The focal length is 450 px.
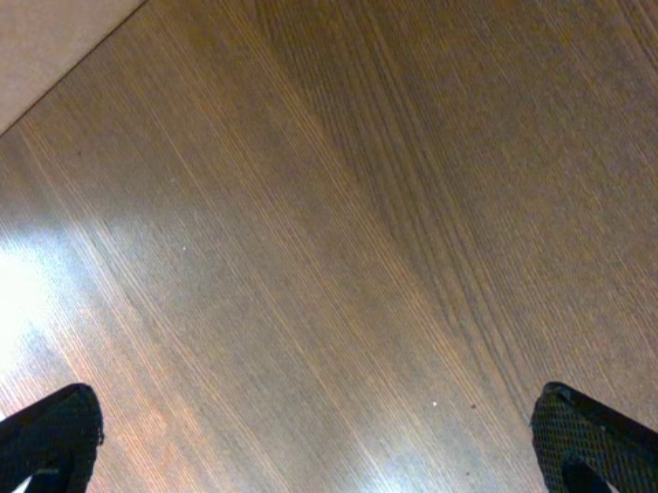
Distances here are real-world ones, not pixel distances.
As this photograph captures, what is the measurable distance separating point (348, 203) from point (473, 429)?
17.6cm

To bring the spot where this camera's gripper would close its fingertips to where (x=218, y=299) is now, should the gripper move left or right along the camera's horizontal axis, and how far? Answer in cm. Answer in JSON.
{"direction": "left", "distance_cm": 7.9}

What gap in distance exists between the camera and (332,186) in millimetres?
296

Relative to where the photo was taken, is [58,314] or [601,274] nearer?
[601,274]

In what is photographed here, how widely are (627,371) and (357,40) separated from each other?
0.267 meters

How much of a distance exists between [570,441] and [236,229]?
26.2 cm

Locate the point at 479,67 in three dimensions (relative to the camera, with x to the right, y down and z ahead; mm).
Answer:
(90, -107, 267)

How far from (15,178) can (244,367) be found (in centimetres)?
23.5

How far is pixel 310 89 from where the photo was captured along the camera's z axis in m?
0.289

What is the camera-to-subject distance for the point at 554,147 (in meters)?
0.266

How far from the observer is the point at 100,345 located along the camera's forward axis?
355mm

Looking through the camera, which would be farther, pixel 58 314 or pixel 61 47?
pixel 58 314

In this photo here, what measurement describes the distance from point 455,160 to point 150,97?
0.215m

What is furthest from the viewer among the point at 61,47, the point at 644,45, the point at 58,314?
the point at 58,314

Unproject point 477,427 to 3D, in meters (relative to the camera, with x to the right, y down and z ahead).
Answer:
(0.101, 0.124, 0.303)

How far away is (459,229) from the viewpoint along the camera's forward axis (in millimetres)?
284

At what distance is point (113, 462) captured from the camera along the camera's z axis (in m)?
0.373

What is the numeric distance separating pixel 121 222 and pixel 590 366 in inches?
13.36

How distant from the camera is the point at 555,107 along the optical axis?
10.32 inches

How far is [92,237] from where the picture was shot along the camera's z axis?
0.340 m

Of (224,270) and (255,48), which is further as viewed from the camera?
(224,270)

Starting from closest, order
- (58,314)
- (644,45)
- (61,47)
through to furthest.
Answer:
1. (644,45)
2. (61,47)
3. (58,314)

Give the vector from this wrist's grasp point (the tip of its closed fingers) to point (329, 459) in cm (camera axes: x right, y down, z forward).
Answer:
(0.3, 12.5, 23.4)

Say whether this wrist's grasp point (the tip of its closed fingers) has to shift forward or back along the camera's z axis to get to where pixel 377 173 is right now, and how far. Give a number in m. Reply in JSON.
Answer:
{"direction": "forward", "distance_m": 0.194}

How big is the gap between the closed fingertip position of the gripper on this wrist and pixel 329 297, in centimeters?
21.4

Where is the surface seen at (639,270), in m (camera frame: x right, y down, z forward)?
(0.186, 0.014, 0.267)

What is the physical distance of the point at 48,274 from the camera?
0.354 metres
